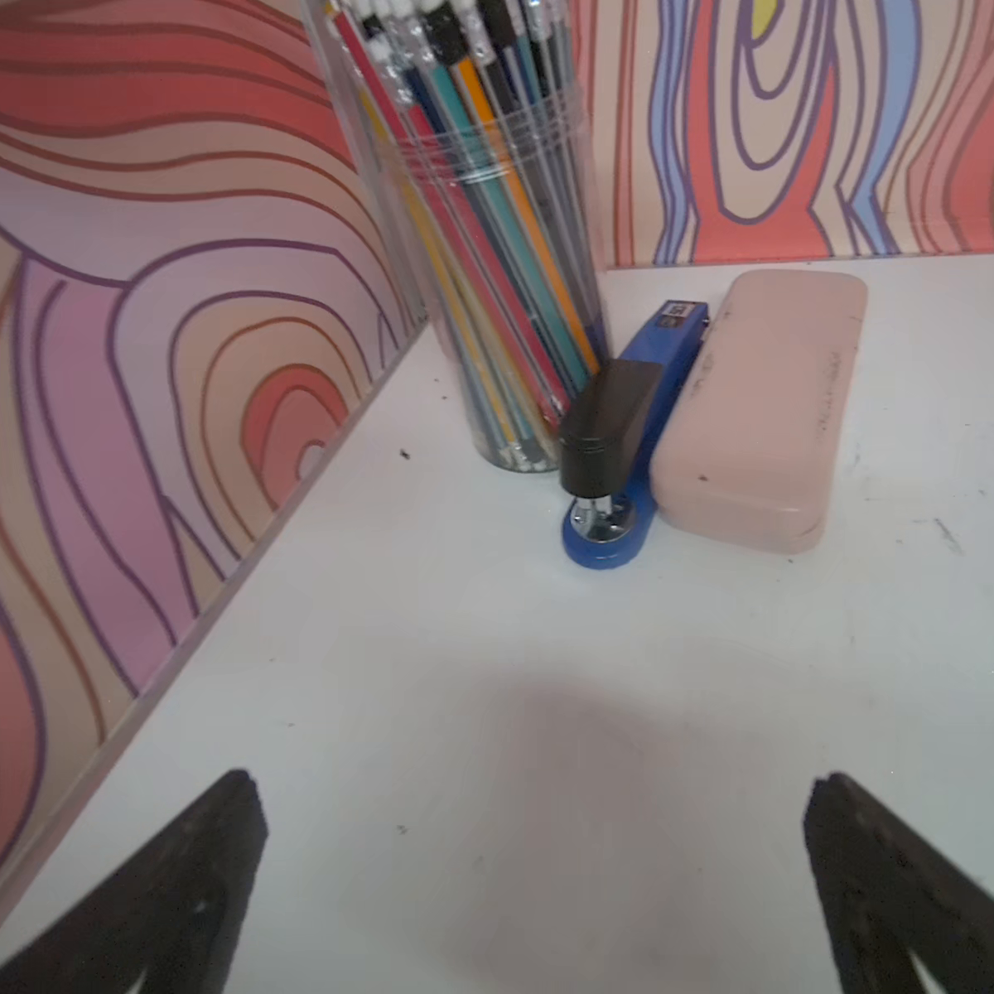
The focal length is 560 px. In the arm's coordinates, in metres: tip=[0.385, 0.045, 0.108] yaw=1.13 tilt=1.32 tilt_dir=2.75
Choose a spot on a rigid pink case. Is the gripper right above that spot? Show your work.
Rigid pink case: pixel (742, 464)
Going straight down, the gripper lands at: (591, 944)
Error right in the image ≈ 0.076 m
Error up in the image ≈ 0.133 m
Image right, in the arm's axes = (cos(yaw), sin(yaw)) = (cos(1.13), sin(1.13)) = (0.427, 0.904)
Image up, in the arm's axes = (-sin(yaw), cos(yaw)) = (-0.904, 0.427)
Move = error right × image right + error up × image up = 0.076 × (0.427, 0.904) + 0.133 × (-0.904, 0.427) = (-0.088, 0.125) m
Goal = tip + move = (0.385, 0.045) + (-0.088, 0.125) = (0.297, 0.170) m
Length of the move = √((-0.088)² + 0.125²) = 0.153 m
Lined up (within 0.02 m)? 0.153 ≥ 0.02, so no
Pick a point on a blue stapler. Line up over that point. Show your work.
Blue stapler: pixel (610, 429)
Going straight down, the gripper lands at: (591, 944)
Error right in the image ≈ 0.027 m
Error up in the image ≈ 0.133 m
Image right, in the arm's axes = (cos(yaw), sin(yaw)) = (cos(1.13), sin(1.13)) = (0.427, 0.904)
Image up, in the arm's axes = (-sin(yaw), cos(yaw)) = (-0.904, 0.427)
Move = error right × image right + error up × image up = 0.027 × (0.427, 0.904) + 0.133 × (-0.904, 0.427) = (-0.109, 0.081) m
Goal = tip + move = (0.385, 0.045) + (-0.109, 0.081) = (0.276, 0.126) m
Length of the move = √((-0.109)² + 0.081²) = 0.136 m
Lined up before the move (within 0.02 m)? 0.136 ≥ 0.02, so no
